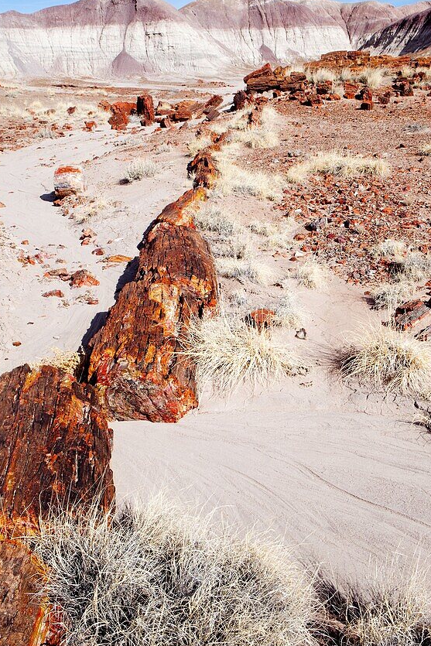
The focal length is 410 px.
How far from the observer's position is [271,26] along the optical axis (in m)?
70.0

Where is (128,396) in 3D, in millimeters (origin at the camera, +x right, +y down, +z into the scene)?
(-842, 694, 4058)

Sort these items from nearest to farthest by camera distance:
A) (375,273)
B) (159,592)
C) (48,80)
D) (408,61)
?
(159,592) → (375,273) → (408,61) → (48,80)

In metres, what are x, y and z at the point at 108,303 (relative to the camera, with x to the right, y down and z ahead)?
(-1.55, -0.30, 5.99)

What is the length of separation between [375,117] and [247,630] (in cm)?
1417

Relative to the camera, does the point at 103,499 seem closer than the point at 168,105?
Yes

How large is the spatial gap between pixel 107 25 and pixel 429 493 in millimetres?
76915

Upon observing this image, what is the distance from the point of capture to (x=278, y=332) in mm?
5096

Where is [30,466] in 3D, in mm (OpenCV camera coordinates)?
(-1289, 991, 2994)

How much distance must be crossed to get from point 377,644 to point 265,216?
7.06m

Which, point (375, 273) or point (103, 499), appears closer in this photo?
point (103, 499)

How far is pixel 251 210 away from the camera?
334 inches

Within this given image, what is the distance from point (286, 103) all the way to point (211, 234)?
35.2 ft

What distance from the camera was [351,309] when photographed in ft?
18.0

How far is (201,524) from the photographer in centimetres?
303

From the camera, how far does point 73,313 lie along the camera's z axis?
19.1ft

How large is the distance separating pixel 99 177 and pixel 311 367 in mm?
9861

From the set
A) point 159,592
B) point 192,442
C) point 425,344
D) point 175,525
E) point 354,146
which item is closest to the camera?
point 159,592

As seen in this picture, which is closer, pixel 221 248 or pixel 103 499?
pixel 103 499

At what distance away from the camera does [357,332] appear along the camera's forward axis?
501cm

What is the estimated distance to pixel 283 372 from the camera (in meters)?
4.55

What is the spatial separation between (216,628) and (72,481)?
132 cm

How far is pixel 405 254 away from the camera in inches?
249
